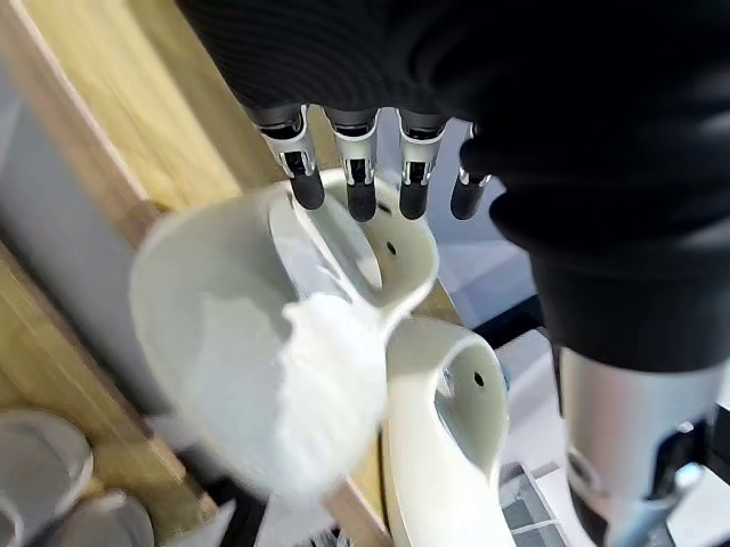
**What distance separates the surface at (131, 72) from the camera? Answer in a sentence.**
The surface at (131, 72) has a depth from the camera of 14.5 cm.

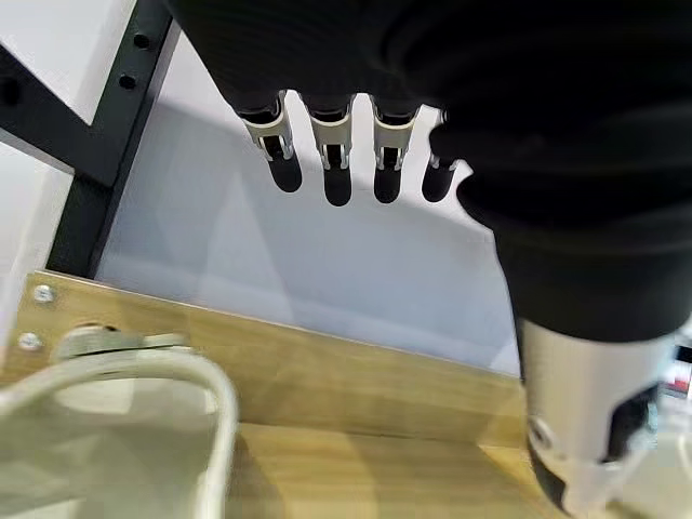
**What distance separates the surface at (670, 208) from the camera? Answer in a sentence.**
The surface at (670, 208) has a depth from the camera of 4.8 cm.

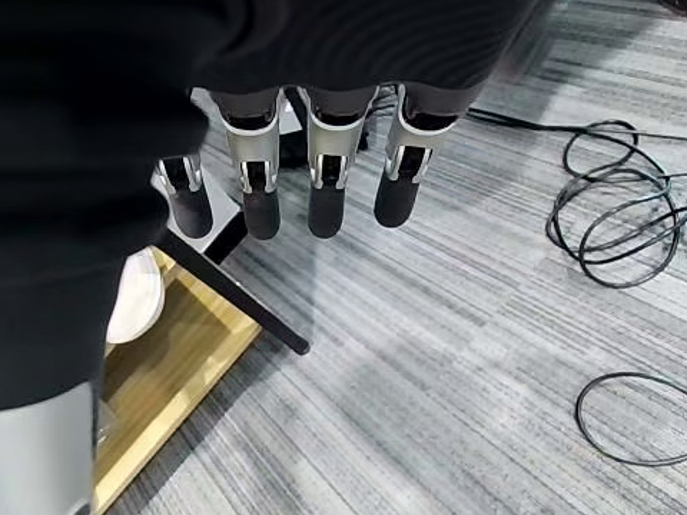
**What distance separates the surface at (507, 13) from the camera? Answer in a sentence.**
The surface at (507, 13) has a depth from the camera of 7.7 cm.

